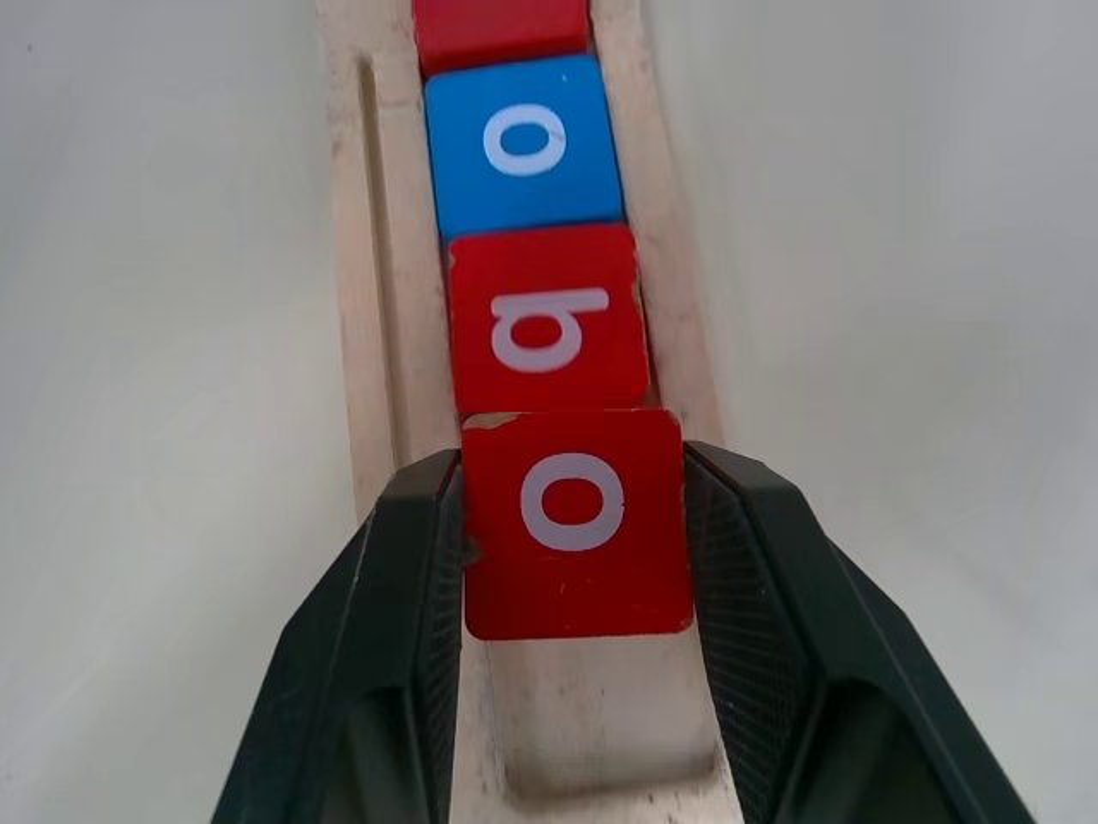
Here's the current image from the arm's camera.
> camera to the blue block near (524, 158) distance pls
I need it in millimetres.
124 millimetres.
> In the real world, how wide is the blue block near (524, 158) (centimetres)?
3.4 centimetres.
